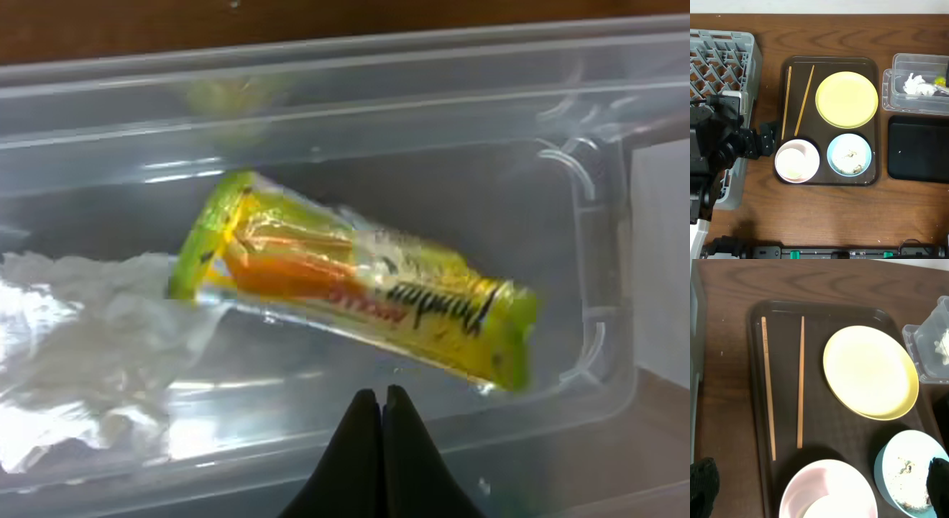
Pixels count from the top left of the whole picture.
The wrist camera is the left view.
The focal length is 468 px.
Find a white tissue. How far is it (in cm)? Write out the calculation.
Pixel: (59, 353)
Opposite edges: (67, 257), (78, 439)
Size in pixels = √((78 - 67)² + (439 - 257)²) = 182 px
Real size ≈ 5.7 cm
Depth = focal length × real size / size in pixels = 468 × 5.7 / 182 = 14.7 cm
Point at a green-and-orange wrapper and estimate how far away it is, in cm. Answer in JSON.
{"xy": [363, 280], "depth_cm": 15.8}
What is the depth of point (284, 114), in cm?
18.2
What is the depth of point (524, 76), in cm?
19.2
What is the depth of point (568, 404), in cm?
21.3
